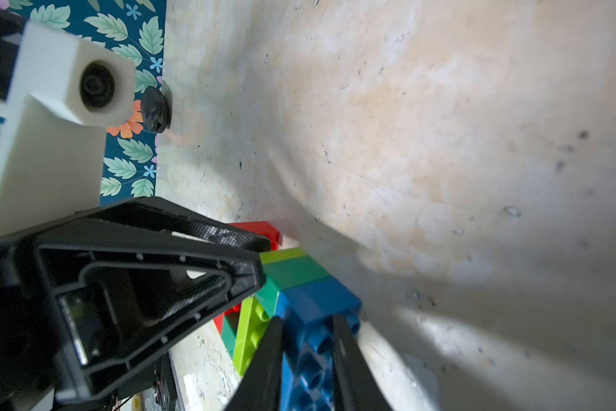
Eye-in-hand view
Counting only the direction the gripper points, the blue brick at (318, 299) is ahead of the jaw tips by 0.6 centimeters.
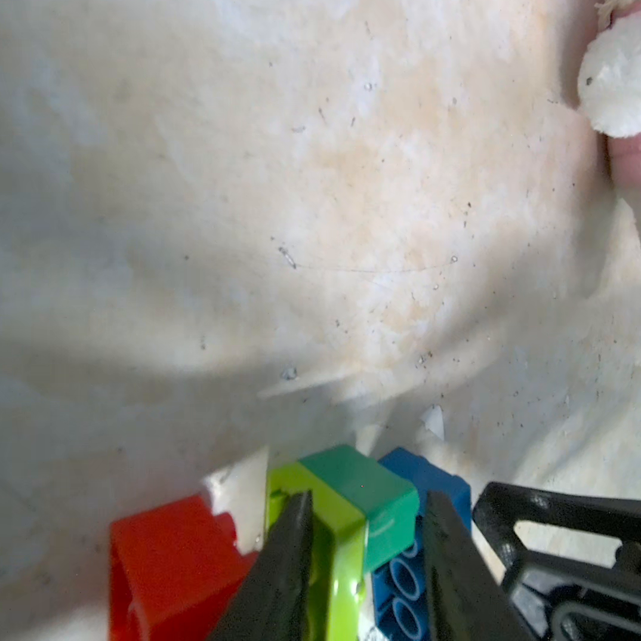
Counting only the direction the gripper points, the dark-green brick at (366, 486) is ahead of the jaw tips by 1.0 centimeters.
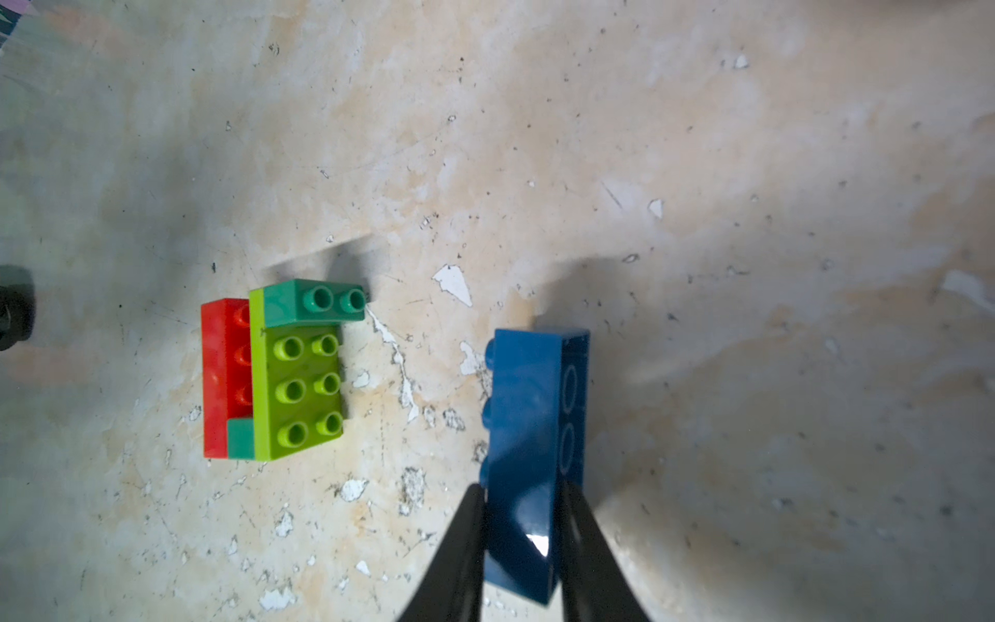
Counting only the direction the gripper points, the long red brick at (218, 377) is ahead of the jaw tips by 5.4 centimeters.
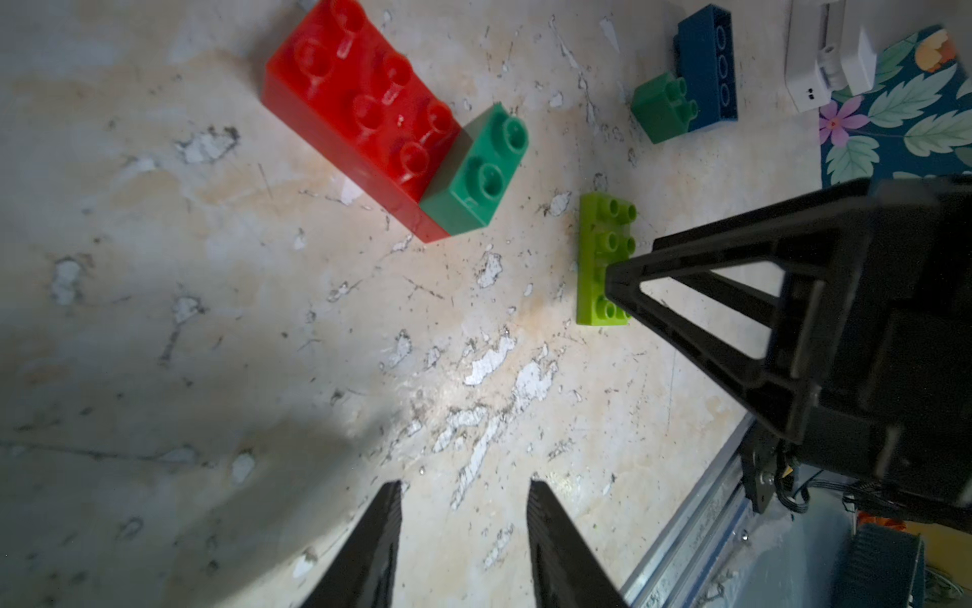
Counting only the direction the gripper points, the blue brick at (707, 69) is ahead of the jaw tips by 19.7 centimeters.
